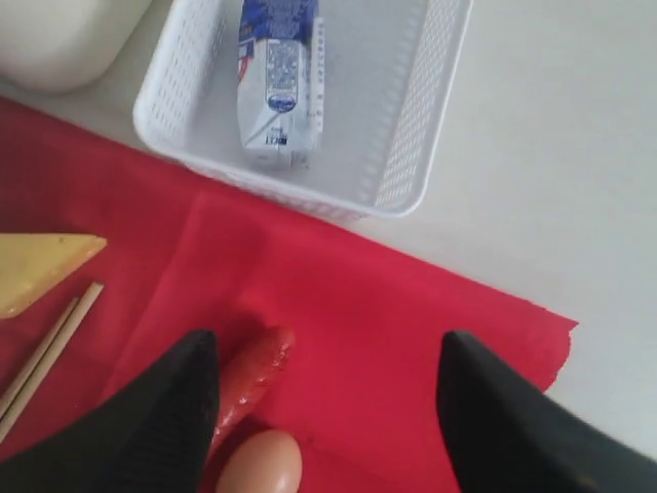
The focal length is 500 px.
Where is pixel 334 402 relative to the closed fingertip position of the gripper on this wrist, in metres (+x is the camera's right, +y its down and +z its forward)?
(0.003, 0.074, 0.191)

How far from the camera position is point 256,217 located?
0.313m

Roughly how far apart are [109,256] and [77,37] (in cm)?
12.5

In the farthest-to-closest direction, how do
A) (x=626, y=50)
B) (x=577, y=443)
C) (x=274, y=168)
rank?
(x=626, y=50)
(x=274, y=168)
(x=577, y=443)

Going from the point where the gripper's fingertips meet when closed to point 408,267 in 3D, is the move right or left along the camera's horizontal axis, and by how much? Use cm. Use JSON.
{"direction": "right", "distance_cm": 5.0}

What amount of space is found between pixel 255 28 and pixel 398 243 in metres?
0.159

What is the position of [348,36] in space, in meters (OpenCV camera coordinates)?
(0.015, -0.130, 0.349)

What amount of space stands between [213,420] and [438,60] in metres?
0.237

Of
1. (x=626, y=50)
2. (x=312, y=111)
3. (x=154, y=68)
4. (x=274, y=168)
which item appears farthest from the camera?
(x=626, y=50)

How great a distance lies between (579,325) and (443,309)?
0.097 m

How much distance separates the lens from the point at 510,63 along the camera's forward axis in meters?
0.362

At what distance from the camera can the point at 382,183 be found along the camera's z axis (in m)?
0.338

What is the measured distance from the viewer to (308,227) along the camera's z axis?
0.314m

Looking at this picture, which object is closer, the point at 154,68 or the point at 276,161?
the point at 154,68

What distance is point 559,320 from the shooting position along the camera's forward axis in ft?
1.045

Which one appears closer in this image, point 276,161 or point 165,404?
point 165,404

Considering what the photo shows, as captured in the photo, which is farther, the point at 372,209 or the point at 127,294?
the point at 127,294

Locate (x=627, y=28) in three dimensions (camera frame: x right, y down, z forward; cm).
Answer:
(22.2, -14.6, 37.6)

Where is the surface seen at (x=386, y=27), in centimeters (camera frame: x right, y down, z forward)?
(4.2, -13.8, 35.3)

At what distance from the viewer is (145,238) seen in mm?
313

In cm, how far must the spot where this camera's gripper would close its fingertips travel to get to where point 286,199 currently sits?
19.0

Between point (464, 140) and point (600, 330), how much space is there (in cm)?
15.5

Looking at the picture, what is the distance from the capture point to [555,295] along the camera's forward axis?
0.341 meters

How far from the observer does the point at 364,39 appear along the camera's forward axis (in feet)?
1.148

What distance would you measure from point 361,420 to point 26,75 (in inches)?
11.02

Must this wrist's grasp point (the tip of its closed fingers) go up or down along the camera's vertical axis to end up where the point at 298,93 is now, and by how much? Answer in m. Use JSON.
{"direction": "up", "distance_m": 0.109}

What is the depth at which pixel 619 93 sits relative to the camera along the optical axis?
36.7 cm
